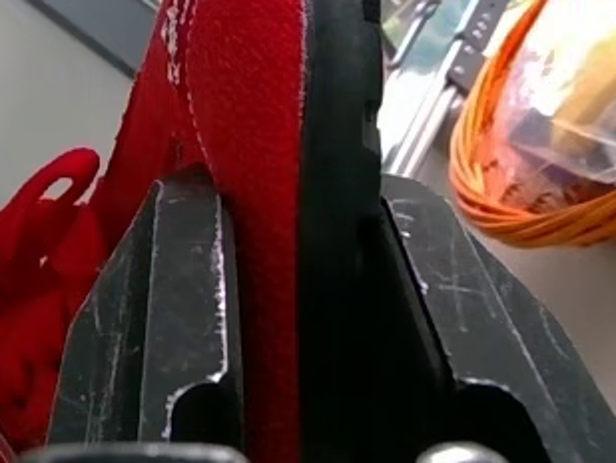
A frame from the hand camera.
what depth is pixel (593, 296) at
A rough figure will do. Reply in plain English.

I'd estimate 370 mm.

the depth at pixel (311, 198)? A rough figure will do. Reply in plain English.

Estimated at 78 mm.

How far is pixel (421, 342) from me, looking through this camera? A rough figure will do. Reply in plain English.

69 mm.

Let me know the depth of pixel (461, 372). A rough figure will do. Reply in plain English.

Around 66 mm.

